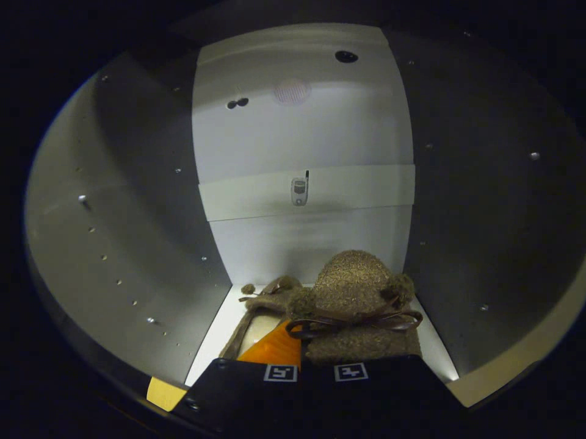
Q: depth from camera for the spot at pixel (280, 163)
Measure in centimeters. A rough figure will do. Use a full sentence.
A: Seen from the camera, the spot at pixel (280, 163) lies at a depth of 28 cm.
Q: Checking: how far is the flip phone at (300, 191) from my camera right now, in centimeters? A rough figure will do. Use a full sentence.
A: The flip phone at (300, 191) has a depth from the camera of 29 cm.
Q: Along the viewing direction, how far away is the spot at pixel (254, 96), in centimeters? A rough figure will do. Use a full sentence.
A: Seen from the camera, the spot at pixel (254, 96) lies at a depth of 24 cm.
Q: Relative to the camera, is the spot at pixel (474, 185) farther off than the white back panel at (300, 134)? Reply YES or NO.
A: NO.
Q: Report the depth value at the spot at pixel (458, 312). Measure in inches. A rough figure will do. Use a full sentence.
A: The spot at pixel (458, 312) lies at roughly 5 in from the camera.
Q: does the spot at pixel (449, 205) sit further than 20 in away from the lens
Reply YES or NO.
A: NO.
